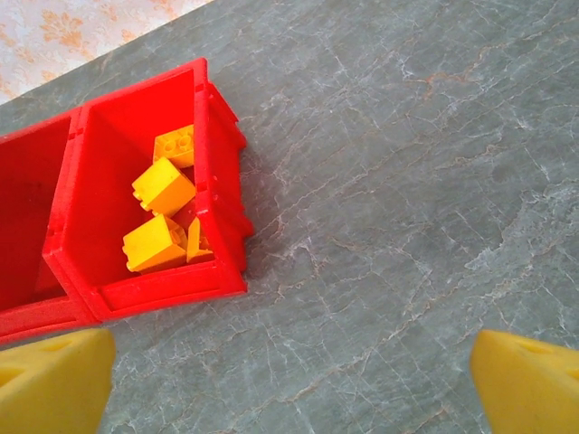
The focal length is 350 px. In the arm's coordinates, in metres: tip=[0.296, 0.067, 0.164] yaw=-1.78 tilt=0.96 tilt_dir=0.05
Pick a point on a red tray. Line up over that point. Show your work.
Red tray: at (97, 144)
Going straight down, the gripper lands at: (377, 371)
Gap right in the picture ≈ -0.204 m
Gap up in the picture ≈ 0.175 m
Picture right, in the arm's axes = (cos(yaw), sin(yaw)) = (cos(-1.78), sin(-1.78)) = (-0.208, -0.978)
Picture up, in the arm's axes = (-sin(yaw), cos(yaw)) = (0.978, -0.208)
Move = gap right × picture right + gap up × picture up = -0.204 × (-0.208, -0.978) + 0.175 × (0.978, -0.208) = (0.214, 0.163) m
Target = tip + move = (0.296, 0.067) + (0.214, 0.163) = (0.510, 0.230) m
Length of the move = √(0.214² + 0.163²) = 0.269 m
Lined up before moving (within 0.02 m)? 0.269 ≥ 0.02, so no
